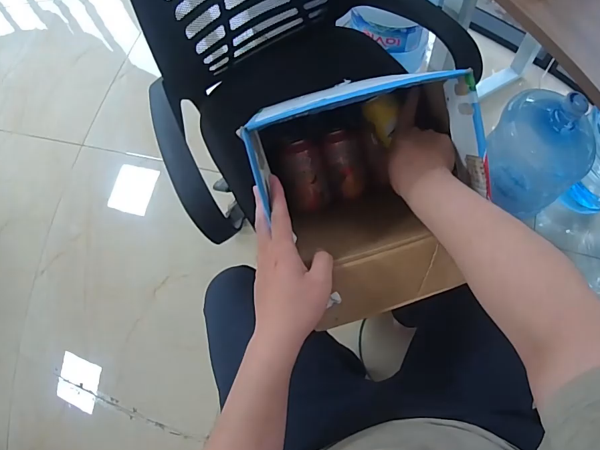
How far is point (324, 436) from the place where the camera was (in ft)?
1.570

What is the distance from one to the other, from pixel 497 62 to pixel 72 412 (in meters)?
1.936

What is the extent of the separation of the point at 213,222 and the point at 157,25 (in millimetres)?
367

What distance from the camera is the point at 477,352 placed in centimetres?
50.4

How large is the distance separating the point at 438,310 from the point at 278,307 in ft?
0.854

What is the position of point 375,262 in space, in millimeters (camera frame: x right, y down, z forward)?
(85, 42, 457)

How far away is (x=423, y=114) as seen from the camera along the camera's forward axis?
54.5 centimetres

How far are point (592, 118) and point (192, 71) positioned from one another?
0.948m

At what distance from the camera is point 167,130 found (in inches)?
26.54

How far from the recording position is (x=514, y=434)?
0.409 metres

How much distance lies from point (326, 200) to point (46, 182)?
1243mm

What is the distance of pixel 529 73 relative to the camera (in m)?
1.219

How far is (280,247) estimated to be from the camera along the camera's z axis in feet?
1.403

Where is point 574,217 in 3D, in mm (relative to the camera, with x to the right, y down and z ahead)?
(870, -23, 1100)

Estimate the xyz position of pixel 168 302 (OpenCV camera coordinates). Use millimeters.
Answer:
(-400, 233, 1185)

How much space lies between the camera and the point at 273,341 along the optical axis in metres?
0.388

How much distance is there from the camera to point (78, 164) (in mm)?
1373
